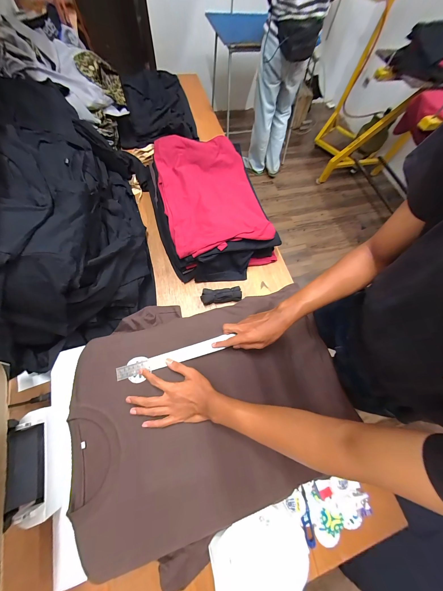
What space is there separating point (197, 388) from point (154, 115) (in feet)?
3.649

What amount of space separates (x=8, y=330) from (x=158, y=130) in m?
0.919

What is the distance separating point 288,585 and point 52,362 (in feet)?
2.266

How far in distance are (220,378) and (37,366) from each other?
447mm

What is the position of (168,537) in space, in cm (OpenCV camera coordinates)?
(-9.5, 43.3, 37.2)

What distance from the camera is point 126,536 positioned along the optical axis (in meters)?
0.366

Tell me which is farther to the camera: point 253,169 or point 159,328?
point 253,169

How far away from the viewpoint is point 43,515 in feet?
1.207

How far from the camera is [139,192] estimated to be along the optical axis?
0.799 meters

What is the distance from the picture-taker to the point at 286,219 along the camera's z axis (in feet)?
6.213

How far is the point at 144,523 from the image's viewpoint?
37.1 centimetres

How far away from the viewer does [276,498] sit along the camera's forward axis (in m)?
0.420

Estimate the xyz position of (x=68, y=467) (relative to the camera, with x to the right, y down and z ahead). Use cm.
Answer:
(-30.0, 33.7, 40.8)

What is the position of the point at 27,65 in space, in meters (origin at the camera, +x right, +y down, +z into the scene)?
(-0.616, -0.727, 0.659)

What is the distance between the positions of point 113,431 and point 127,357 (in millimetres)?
148

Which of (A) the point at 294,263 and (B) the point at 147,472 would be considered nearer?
(B) the point at 147,472

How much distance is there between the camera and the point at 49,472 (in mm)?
395

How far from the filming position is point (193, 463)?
41.6 centimetres

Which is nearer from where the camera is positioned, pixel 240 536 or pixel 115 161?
pixel 240 536

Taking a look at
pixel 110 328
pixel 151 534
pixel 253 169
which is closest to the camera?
pixel 151 534

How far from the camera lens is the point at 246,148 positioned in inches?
81.63

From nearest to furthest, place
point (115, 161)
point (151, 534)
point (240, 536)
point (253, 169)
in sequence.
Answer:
point (151, 534) → point (240, 536) → point (115, 161) → point (253, 169)

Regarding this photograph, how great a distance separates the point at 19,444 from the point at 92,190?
1.895 feet
